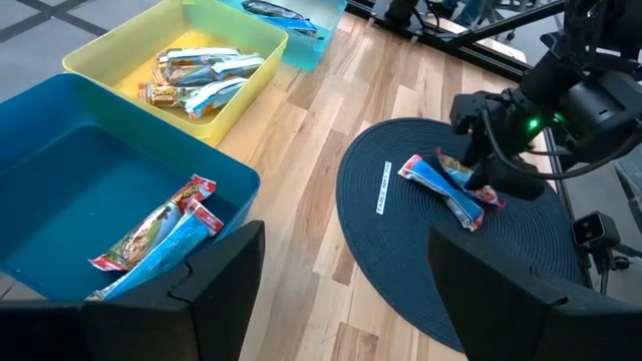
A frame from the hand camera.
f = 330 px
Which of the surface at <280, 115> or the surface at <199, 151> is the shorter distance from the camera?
the surface at <199, 151>

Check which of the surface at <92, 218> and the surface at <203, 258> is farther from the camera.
The surface at <92, 218> is deeper.

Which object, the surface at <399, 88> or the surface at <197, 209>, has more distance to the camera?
The surface at <399, 88> lies farther out.

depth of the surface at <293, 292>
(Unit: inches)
It's 13.5 inches away.

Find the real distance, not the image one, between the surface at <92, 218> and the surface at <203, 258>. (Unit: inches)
My estimate is 13.1 inches.

